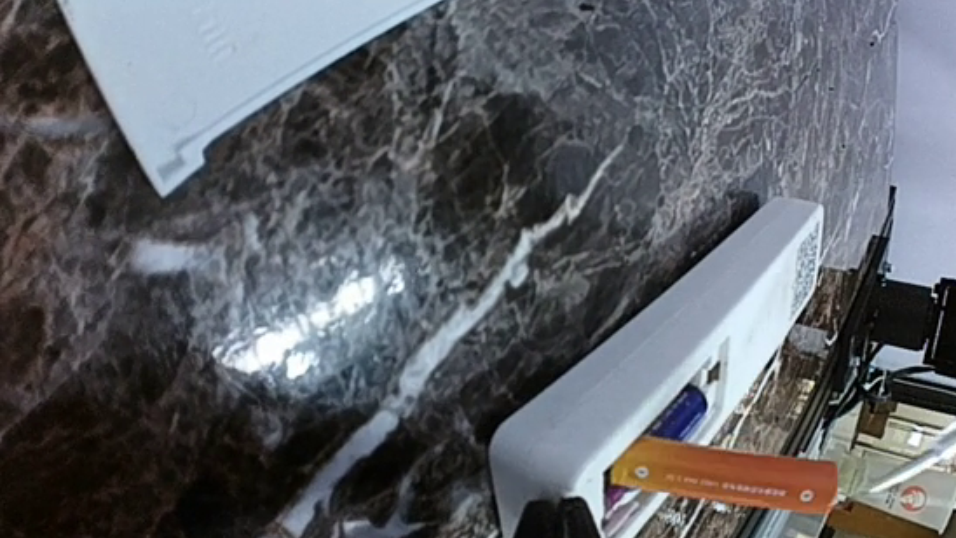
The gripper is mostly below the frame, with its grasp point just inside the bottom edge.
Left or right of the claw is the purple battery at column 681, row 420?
right
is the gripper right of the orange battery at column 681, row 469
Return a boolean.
False
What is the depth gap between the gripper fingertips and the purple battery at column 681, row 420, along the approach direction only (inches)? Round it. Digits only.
1
